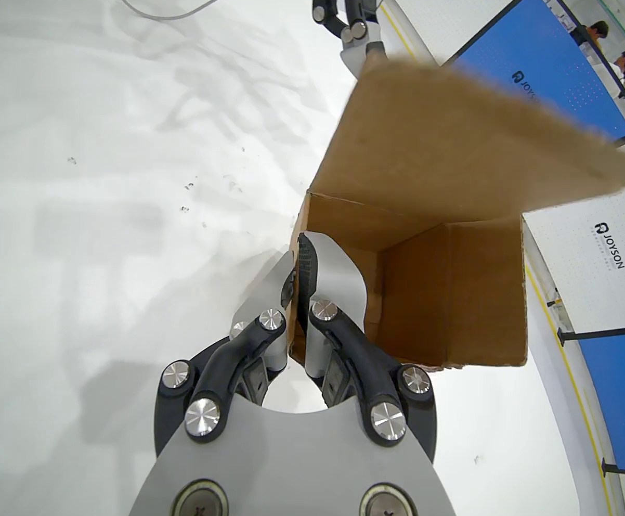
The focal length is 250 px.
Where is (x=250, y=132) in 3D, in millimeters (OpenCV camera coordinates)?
(-64, -124, 246)

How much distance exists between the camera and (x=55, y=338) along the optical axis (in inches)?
5.23

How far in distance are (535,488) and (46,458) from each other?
0.508 meters

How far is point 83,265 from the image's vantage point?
0.149 metres

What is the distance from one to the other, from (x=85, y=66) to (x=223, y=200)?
0.150 meters

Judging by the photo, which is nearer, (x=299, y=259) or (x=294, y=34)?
(x=299, y=259)

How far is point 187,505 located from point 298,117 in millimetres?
319

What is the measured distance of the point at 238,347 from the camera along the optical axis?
0.247 feet

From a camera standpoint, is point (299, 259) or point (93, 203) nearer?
point (299, 259)

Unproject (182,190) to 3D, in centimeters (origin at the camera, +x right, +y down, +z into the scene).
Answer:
(-10.3, -5.2, 19.4)

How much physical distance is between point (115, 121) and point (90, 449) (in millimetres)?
213

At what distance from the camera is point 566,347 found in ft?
7.224

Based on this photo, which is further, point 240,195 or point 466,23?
point 466,23

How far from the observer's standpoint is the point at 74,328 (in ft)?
0.455

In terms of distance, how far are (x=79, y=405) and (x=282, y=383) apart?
11.7 cm

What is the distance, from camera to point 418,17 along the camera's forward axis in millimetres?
2228

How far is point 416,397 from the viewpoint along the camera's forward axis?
0.068m

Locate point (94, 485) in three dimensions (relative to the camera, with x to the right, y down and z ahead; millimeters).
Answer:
(-112, 117, 124)

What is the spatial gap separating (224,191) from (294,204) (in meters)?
0.066

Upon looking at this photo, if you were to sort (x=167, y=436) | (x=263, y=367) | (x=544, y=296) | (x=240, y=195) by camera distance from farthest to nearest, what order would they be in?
1. (x=544, y=296)
2. (x=240, y=195)
3. (x=263, y=367)
4. (x=167, y=436)

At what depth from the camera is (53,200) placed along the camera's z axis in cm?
14.9

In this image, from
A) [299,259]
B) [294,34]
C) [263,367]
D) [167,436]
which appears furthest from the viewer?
[294,34]

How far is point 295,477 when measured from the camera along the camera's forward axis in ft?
0.171
